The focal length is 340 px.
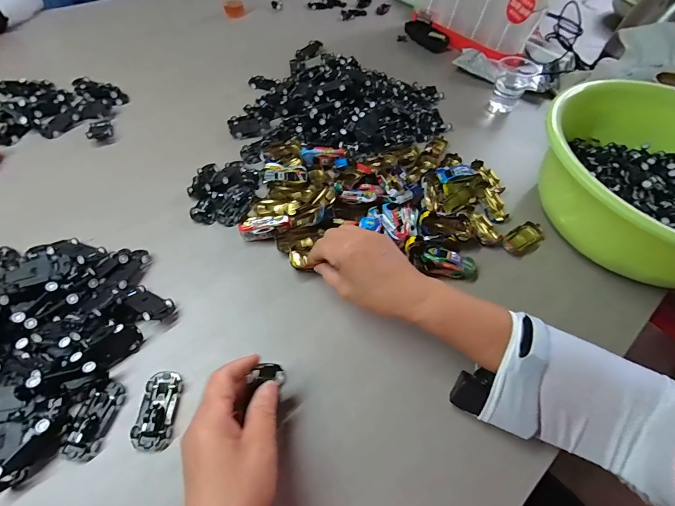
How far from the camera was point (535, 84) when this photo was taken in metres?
0.683

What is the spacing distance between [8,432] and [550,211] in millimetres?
634

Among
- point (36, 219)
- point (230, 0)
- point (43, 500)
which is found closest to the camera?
point (43, 500)

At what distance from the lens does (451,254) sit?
0.413 m

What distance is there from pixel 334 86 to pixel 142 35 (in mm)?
553

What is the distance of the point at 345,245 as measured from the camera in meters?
0.330

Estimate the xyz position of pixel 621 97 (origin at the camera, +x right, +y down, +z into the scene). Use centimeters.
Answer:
(39.2, -21.4, 47.4)

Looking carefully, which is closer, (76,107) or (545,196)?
(545,196)

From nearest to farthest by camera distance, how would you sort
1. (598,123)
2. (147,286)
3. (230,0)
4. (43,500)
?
(43,500), (147,286), (598,123), (230,0)

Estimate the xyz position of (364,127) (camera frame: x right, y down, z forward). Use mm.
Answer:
(43, -203, 555)

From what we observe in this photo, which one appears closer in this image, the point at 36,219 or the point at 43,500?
the point at 43,500

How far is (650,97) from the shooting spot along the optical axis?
0.478 meters

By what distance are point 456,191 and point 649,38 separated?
0.478 m

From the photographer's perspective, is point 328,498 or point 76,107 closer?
point 328,498

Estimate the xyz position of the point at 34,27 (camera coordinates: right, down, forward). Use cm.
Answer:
(-65.5, -48.7, 74.2)

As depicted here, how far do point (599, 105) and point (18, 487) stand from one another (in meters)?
0.775

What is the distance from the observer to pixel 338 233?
359 mm

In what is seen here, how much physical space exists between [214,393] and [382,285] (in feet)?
0.550

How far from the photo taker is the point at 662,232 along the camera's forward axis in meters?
0.331

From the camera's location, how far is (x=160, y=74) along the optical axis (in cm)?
76.2

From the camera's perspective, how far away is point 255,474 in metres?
0.230

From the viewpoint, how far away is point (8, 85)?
55.7 cm

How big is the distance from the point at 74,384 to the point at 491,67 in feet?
2.736
